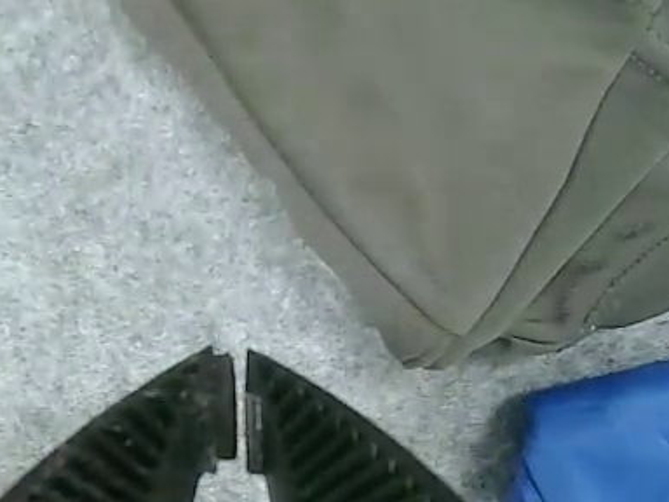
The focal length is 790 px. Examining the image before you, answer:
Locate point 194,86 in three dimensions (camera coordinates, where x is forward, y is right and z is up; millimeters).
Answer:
(188, -33, 39)

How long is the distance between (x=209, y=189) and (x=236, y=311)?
3.5 cm

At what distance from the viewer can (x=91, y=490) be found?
97mm

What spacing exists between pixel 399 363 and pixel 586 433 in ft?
0.172

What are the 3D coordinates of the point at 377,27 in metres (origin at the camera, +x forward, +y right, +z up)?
(0.190, 0.010, 0.053)

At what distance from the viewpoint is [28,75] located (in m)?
0.180

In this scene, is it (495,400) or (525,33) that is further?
(495,400)

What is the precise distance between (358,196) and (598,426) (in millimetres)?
91

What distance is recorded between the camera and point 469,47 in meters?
0.194

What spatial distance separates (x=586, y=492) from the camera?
221mm

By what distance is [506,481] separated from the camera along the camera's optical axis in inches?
9.71

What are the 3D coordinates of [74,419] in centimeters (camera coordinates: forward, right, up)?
(21.4, -7.2, -4.6)

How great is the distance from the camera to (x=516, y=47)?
195mm

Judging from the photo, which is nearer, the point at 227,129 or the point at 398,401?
the point at 227,129

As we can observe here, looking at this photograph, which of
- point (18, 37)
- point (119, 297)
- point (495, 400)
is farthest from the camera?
point (495, 400)

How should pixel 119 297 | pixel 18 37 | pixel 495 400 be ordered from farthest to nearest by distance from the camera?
pixel 495 400 → pixel 119 297 → pixel 18 37

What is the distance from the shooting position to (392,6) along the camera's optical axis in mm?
189

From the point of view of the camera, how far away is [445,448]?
239mm

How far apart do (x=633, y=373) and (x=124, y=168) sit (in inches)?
6.01

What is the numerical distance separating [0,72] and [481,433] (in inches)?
6.50

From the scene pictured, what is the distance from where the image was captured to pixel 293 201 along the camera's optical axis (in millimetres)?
200

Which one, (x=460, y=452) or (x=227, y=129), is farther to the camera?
(x=460, y=452)

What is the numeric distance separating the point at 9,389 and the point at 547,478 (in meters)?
0.147
